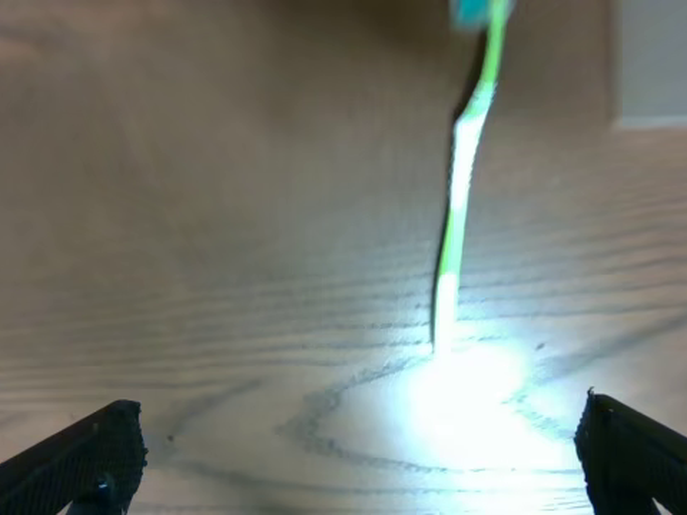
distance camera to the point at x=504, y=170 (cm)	20.3
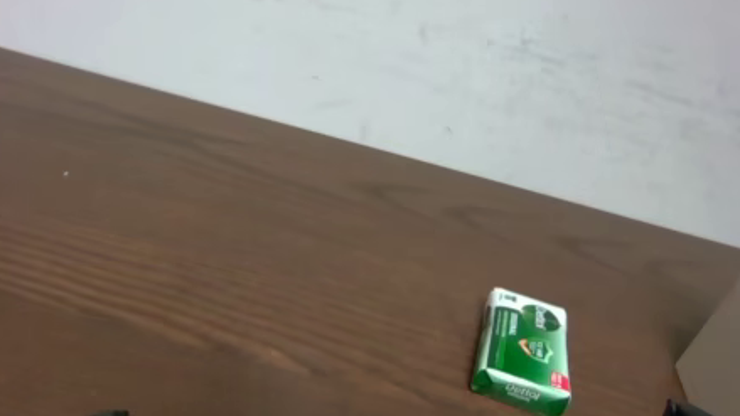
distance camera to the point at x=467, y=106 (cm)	58.9
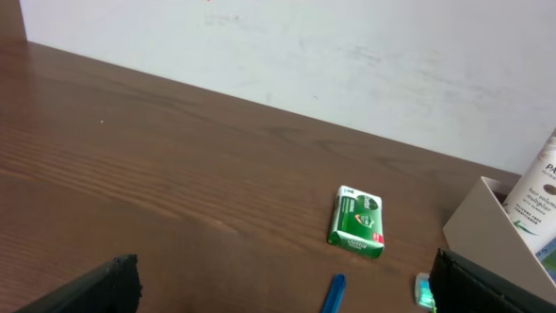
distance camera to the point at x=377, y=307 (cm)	28.5
